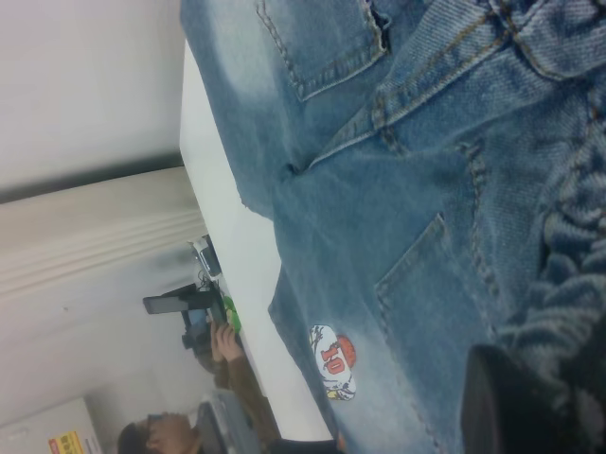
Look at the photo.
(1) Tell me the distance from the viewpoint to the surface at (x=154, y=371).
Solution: Measured from the camera, the surface at (x=154, y=371) is 3.415 metres away.
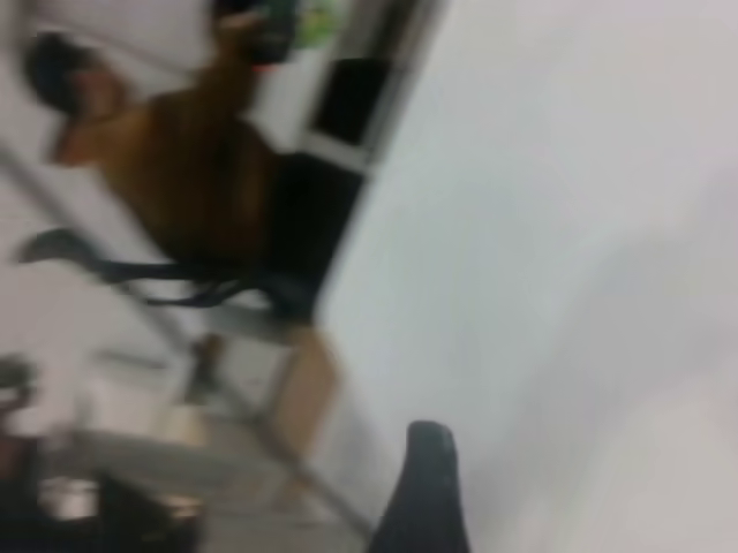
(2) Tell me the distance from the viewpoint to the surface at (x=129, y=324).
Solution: Measured from the camera, the surface at (x=129, y=324) is 3.362 metres away.
